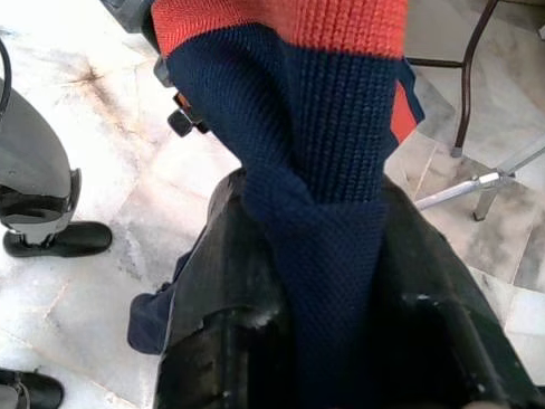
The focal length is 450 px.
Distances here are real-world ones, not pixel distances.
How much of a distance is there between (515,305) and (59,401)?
1007 millimetres

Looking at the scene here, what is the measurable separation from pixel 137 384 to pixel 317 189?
837 mm

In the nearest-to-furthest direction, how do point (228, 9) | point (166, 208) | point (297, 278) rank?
point (297, 278), point (228, 9), point (166, 208)

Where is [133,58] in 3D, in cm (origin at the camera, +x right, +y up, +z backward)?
(-30.9, 32.3, -99.7)

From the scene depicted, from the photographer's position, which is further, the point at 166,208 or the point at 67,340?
the point at 166,208

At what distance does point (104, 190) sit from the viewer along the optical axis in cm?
88.3

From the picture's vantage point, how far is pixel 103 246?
830 mm

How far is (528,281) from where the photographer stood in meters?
1.117

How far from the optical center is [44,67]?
3.055 ft

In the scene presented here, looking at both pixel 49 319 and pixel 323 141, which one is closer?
pixel 323 141

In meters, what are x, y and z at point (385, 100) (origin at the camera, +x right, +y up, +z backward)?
(0.015, 0.014, -0.061)

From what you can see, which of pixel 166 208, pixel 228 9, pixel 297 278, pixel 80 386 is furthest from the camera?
pixel 166 208

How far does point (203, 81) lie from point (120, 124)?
92.0 centimetres

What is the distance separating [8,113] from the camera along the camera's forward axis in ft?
1.255

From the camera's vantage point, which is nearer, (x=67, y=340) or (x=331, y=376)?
(x=331, y=376)

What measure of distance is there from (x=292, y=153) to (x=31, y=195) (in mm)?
507

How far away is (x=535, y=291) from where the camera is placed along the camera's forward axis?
1112mm

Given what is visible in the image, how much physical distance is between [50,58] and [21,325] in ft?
1.797

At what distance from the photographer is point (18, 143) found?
40.3 centimetres

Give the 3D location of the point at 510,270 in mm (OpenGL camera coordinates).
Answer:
(587, -164, -1111)

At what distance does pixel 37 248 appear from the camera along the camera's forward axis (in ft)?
2.529

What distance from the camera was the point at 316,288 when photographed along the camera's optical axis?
0.058m
